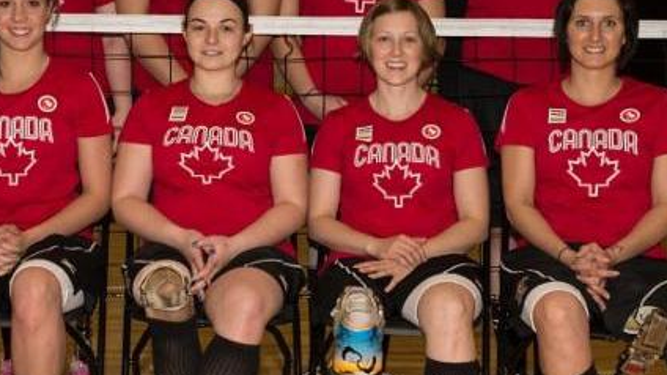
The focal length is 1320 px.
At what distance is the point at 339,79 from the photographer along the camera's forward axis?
4192mm

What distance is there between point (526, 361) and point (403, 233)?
3.60 ft

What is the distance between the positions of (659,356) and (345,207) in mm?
860

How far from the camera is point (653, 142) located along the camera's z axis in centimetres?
344

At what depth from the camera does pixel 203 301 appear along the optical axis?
326cm

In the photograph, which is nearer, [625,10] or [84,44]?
[625,10]

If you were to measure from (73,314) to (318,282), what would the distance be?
0.64 metres

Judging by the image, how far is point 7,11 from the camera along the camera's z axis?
3.37 meters

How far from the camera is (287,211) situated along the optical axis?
11.1 ft

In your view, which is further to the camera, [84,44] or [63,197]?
[84,44]

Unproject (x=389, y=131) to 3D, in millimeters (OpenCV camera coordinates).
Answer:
(143, -144, 3422)

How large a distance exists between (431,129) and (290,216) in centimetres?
43

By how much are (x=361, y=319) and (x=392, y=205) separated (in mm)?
425

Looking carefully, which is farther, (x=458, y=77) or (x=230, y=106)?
(x=458, y=77)

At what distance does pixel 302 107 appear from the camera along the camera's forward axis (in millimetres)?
4206

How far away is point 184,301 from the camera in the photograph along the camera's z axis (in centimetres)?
317

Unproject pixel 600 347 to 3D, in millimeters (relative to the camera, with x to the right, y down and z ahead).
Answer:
(1013, 608, 5135)

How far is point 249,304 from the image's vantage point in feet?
10.3

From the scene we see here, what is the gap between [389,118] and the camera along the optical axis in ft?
11.3

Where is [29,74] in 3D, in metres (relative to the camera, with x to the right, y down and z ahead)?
(-0.80, -0.30, 3.44)

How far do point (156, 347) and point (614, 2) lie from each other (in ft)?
4.77
